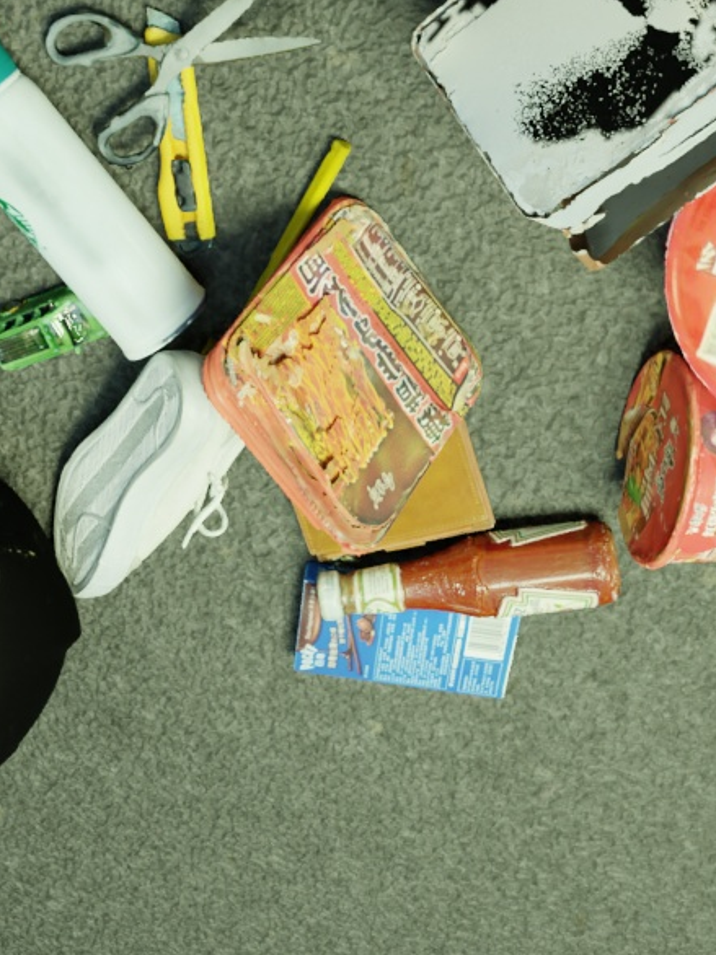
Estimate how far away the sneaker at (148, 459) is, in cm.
101.7
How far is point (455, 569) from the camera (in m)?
1.003
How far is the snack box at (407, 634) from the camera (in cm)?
109.0
